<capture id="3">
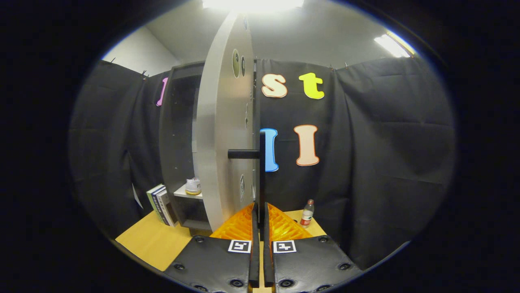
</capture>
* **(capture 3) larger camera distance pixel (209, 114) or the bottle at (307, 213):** the bottle at (307, 213)
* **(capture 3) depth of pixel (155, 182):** 75.3 cm
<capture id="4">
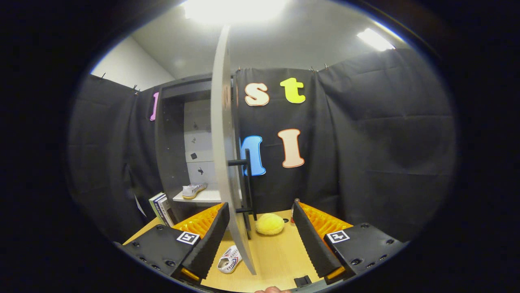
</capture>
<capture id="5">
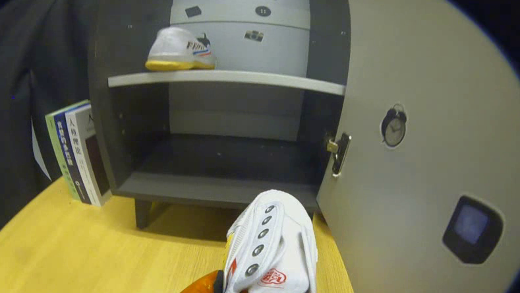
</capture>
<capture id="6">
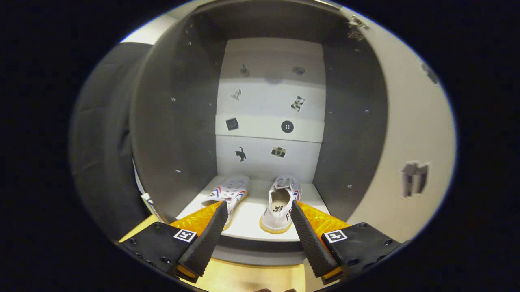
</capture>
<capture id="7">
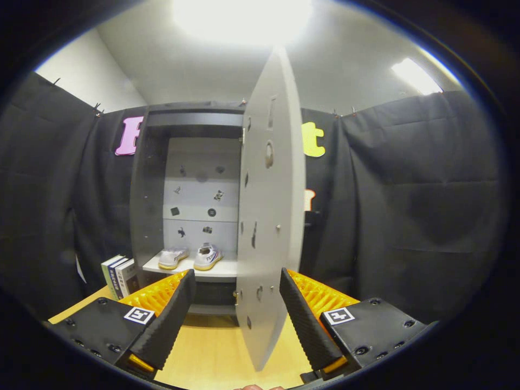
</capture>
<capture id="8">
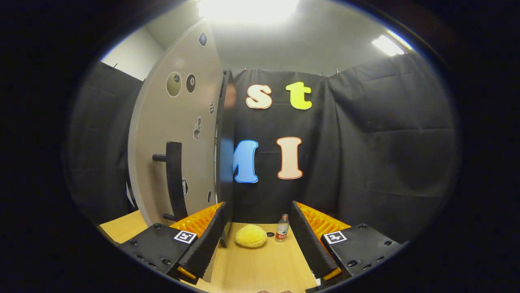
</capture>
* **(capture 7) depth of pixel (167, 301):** 8.3 cm
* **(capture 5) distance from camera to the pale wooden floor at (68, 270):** 20.4 cm
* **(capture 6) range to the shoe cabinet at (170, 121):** 19.6 cm
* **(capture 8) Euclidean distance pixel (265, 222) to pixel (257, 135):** 63.6 cm
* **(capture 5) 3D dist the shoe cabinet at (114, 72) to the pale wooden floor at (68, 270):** 40.5 cm
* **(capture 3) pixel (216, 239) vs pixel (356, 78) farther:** pixel (356, 78)
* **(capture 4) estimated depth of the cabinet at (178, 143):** 64.6 cm
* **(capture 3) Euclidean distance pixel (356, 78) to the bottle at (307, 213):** 99.1 cm
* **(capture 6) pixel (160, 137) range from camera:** 17.6 cm
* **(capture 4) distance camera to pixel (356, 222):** 59.4 cm
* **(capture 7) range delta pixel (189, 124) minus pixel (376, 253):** -16.7 cm
